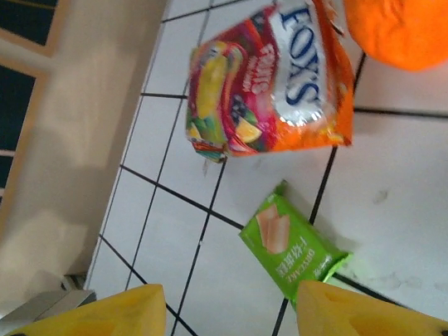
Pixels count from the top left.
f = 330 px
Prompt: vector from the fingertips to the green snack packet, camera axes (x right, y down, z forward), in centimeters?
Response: (3.9, 1.2, 10.9)

